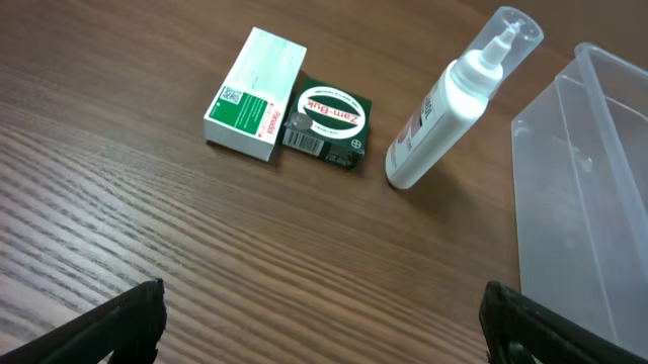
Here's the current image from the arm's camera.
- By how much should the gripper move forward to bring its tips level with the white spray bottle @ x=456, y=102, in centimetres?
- Around 13.0 cm.
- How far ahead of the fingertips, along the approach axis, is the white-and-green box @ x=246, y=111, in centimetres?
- Around 16.3 cm.
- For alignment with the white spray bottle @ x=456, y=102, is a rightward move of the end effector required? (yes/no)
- Yes.
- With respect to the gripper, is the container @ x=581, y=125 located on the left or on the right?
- Right.
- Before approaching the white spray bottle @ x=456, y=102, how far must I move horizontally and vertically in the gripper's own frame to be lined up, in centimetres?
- Right: 8.1 cm and up: 2.8 cm.
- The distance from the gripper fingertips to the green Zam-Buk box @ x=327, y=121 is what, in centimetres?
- Around 18.1 cm.
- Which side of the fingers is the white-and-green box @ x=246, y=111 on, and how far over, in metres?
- Left: 0.055 m.
